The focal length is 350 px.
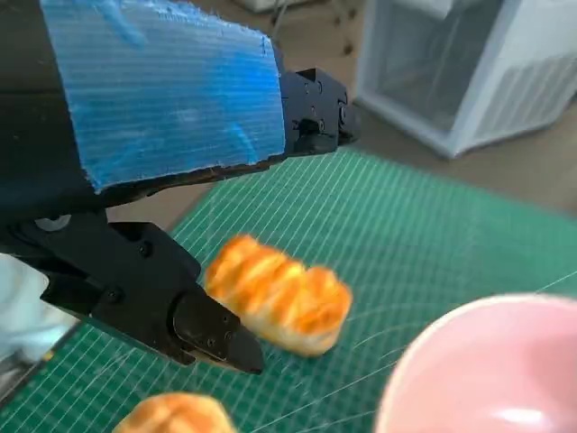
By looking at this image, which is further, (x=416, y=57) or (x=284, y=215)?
(x=416, y=57)

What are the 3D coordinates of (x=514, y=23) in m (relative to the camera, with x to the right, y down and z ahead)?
(0.735, -0.634, 1.134)

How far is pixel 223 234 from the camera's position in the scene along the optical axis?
0.33 metres

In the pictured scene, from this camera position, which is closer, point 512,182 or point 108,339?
point 108,339

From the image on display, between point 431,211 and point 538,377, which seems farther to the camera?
point 431,211

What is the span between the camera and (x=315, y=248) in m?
0.32

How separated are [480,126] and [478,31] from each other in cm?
37.4

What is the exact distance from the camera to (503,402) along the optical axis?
20.5 centimetres

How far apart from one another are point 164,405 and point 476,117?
1545 mm

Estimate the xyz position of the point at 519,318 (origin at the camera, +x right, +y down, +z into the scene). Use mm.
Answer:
(126, 54, 190)

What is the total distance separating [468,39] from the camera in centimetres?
128.1

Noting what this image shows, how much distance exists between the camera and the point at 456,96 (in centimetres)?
142.5

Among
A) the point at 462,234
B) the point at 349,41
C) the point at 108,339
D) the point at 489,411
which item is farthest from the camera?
the point at 349,41

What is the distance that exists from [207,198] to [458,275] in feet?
0.81

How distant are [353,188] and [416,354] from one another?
23.4 centimetres

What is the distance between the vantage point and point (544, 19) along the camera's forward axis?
117.7 cm

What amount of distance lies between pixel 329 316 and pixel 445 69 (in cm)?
147.3

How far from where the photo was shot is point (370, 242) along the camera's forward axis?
329 millimetres

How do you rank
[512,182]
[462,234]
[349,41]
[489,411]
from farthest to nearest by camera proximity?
[349,41] → [512,182] → [462,234] → [489,411]

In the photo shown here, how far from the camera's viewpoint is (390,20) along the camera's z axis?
4.808 feet

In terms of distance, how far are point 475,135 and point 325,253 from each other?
4.707 ft

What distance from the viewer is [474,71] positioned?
131.2cm

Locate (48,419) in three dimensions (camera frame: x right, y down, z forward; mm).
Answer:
(-154, 130, 226)
